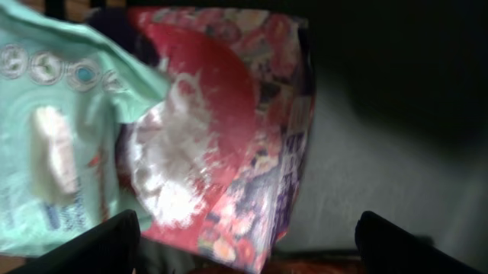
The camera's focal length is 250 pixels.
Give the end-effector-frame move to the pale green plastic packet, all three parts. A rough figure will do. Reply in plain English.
0.07 m left, 0.05 m up and 0.03 m forward to reach the pale green plastic packet.
